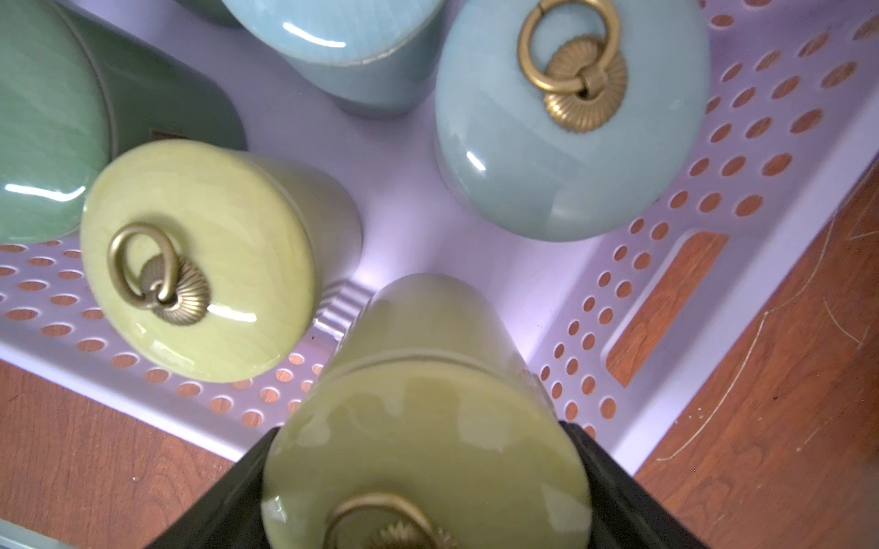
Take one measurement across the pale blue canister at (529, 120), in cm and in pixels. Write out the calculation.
True span ≈ 7.3 cm
Edges: (436, 120), (701, 120)
Span in the image = 701 − 436 = 265 px
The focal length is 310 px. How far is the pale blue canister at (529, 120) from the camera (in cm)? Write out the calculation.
Distance from the camera = focal length × true span ÷ span in the image = 310 × 7.3 ÷ 265 = 8.5 cm
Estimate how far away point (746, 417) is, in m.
0.20
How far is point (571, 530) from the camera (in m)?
0.07
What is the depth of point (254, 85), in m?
0.16
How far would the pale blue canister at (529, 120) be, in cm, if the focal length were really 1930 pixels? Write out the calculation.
Distance from the camera = focal length × true span ÷ span in the image = 1930 × 7.3 ÷ 265 = 53.2 cm
